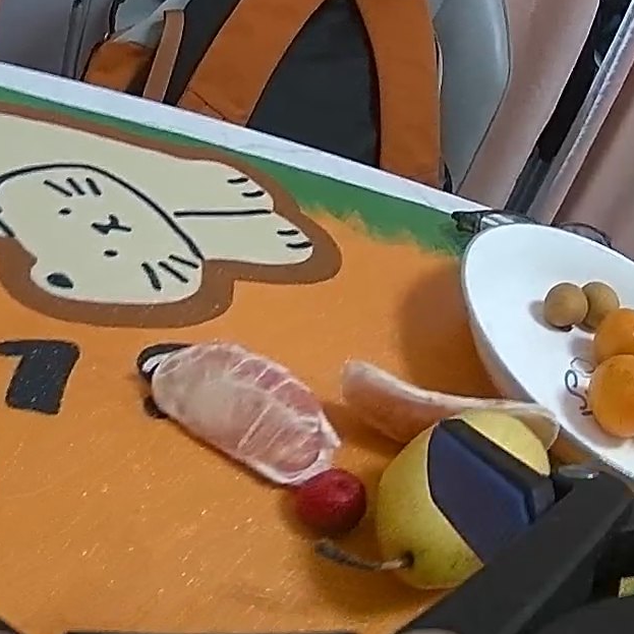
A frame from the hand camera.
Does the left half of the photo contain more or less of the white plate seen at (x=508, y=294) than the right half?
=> Less
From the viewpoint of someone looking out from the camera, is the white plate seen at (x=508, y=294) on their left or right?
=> Right
